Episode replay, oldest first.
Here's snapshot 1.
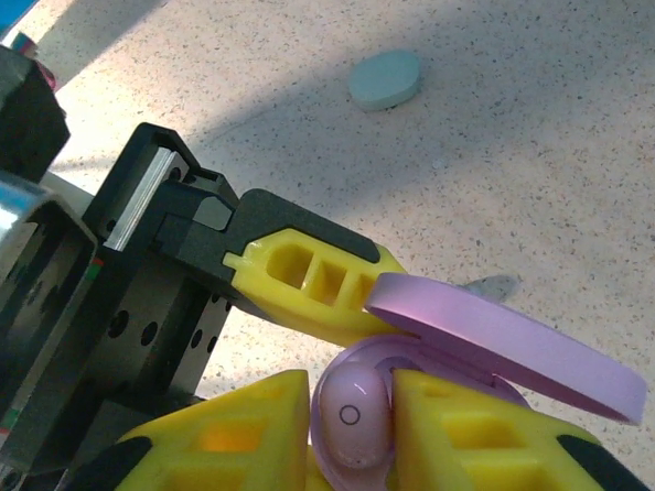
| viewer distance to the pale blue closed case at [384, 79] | 0.351 metres |
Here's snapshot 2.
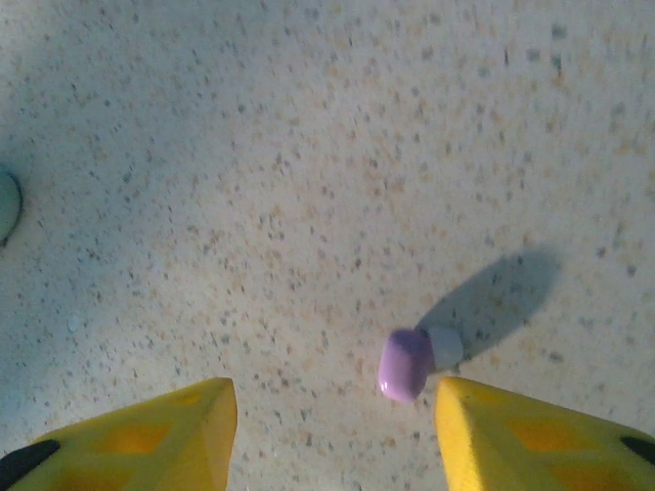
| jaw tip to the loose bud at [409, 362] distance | 0.036 metres |
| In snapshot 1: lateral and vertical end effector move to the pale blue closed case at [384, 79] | right by 0.030 metres; up by 0.028 metres |
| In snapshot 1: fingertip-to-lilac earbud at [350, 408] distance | 0.005 metres |
